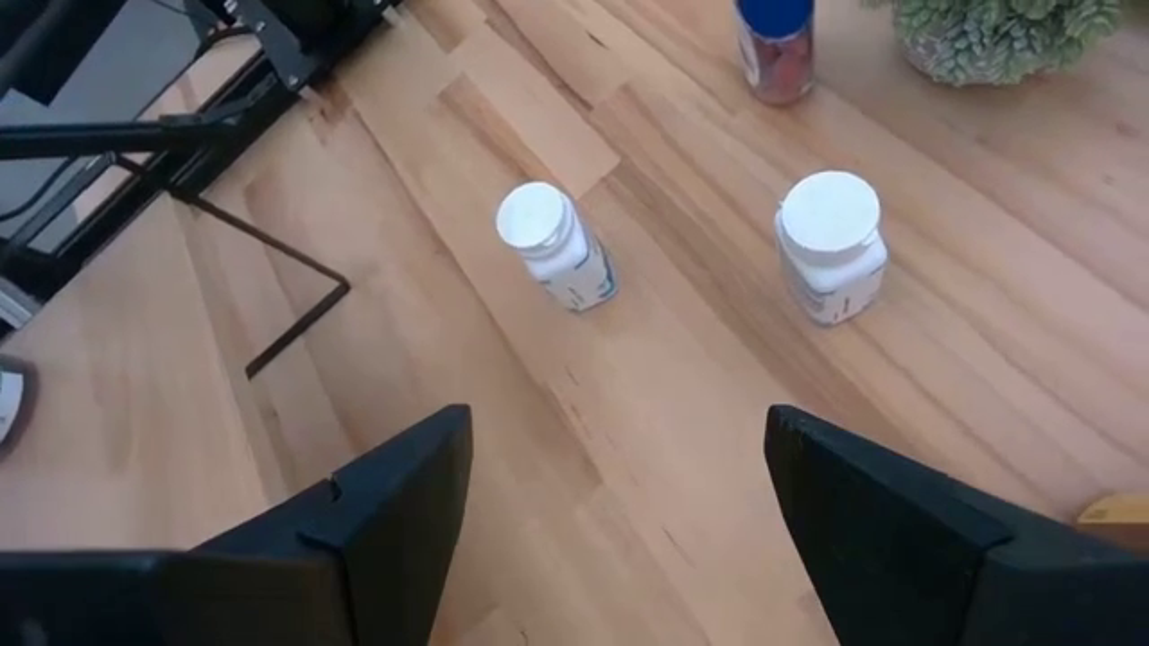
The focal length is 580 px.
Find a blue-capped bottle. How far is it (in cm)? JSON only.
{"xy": [776, 29], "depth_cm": 30.4}
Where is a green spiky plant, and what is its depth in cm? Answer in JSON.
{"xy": [975, 42], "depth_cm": 25.6}
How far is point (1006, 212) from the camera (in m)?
0.299
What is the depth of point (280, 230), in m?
0.508
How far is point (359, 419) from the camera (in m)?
0.413
